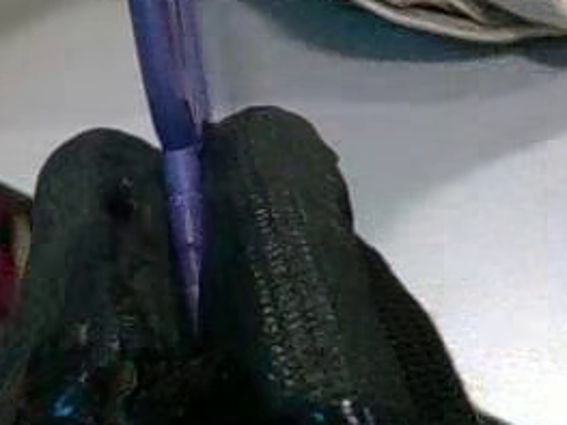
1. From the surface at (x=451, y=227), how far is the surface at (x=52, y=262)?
around 23.4 cm
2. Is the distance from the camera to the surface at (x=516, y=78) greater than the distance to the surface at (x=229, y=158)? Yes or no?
yes
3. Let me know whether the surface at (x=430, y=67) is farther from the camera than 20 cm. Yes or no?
yes
